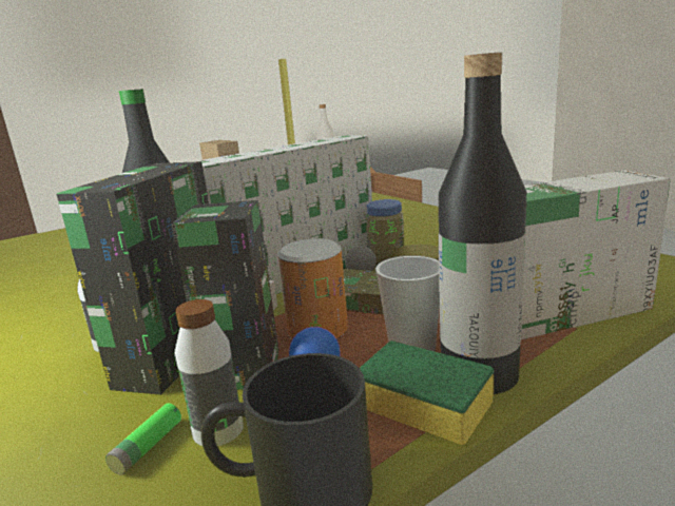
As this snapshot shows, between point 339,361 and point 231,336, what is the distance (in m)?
0.154

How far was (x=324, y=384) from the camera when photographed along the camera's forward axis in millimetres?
394

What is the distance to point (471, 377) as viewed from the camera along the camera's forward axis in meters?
0.434

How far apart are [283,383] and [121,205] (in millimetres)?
221

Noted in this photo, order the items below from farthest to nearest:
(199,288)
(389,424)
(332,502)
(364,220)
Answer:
(364,220)
(199,288)
(389,424)
(332,502)

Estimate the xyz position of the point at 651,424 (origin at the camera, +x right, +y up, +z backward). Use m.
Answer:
(1.100, -0.601, -1.751)

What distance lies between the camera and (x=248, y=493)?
1.248 ft

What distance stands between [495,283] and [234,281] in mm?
237

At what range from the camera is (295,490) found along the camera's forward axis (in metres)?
0.327

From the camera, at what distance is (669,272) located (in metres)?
0.697

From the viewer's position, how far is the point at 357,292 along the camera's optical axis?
649 millimetres

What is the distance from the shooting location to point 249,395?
355mm

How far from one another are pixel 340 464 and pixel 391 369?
0.466 ft

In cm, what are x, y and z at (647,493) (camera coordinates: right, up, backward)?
(91.5, -71.2, -147.6)

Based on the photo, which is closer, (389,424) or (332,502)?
(332,502)

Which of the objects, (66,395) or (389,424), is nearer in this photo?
(389,424)

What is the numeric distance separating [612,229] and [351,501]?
1.334 ft

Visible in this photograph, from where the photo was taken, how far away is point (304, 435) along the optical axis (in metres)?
0.312

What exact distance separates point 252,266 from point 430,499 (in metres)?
0.248

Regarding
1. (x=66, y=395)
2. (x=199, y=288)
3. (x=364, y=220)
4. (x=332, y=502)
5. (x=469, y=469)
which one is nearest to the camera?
(x=332, y=502)

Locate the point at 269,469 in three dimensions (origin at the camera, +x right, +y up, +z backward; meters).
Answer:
(-0.045, -0.143, -0.331)

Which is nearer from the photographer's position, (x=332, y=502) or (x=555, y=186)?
(x=332, y=502)

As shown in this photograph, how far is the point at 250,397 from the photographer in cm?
35.7
